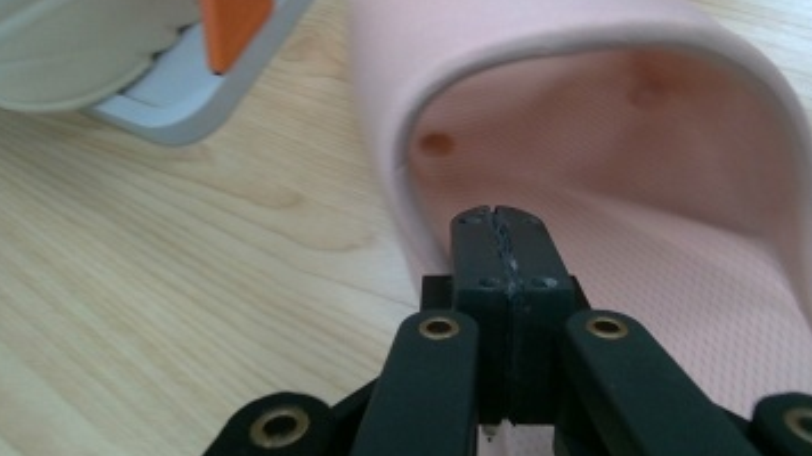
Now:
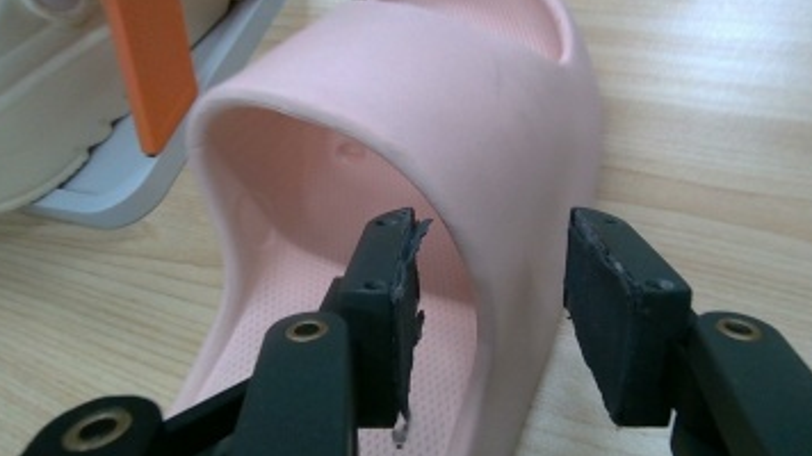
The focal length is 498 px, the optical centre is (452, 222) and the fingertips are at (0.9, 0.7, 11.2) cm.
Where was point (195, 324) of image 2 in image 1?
[244, 266]
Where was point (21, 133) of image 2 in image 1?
[87, 28]
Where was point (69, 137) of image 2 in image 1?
[134, 40]
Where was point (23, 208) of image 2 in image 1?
[82, 109]
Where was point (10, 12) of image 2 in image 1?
out of view
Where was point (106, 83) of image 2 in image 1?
out of view
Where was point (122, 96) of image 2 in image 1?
[192, 2]
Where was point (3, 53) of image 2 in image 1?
out of view
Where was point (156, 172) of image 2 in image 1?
[221, 92]
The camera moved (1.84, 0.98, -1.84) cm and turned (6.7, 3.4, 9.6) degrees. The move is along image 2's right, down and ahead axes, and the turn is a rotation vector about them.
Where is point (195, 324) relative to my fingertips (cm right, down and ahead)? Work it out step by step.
Same point in image 1: (244, 266)
Lens distortion: small
With the camera's turn undone = (244, 266) rotated by (-6.7, -3.4, -9.6) degrees = (219, 366)
Shift in y = 366 − 324 = 42 px
Pixels from centre = 366 − 222 = 144 px
Depth = (focal length × move down − pixels from centre × move ahead) / shift = (498 × 0.98 − 144 × (-1.84)) / 42 = (488.04 − (-264.96)) / 42 = 753 / 42 = 17.9 cm
Right of the camera = (x − centre x) × depth / focal length = (195 − 452) × 17.9 / 498 = -9.2 cm
Down from the camera = (y − centre y) × depth / focal length = (324 − 222) × 17.9 / 498 = 3.7 cm
From the fingertips = (right, down, depth) − fingertips = (-9.2, 3.7, 17.9) − (0.9, 0.7, 11.2) = (-10.1, 3.0, 6.7) cm
Between the fingers? no
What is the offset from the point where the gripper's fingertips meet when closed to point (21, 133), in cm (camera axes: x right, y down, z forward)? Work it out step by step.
Same point in image 1: (87, 28)
Lens distortion: small
With the camera's turn undone = (87, 28) rotated by (-6.7, -3.4, -9.6) degrees = (29, 151)
Shift in y = 151 − 133 = 18 px
Pixels from centre = 151 − 222 = -71 px
Depth = (focal length × move down − pixels from centre × move ahead) / shift = (498 × 0.98 − (-71) × (-1.84)) / 18 = (488.04 − 130.64) / 18 = 357.4 / 18 = 19.9 cm
Right of the camera ≈ -17.4 cm
Down from the camera ≈ -3.6 cm
From the fingertips = (right, down, depth) − fingertips = (-17.4, -3.6, 19.9) − (0.9, 0.7, 11.2) = (-18.3, -4.3, 8.7) cm
Between the fingers? no
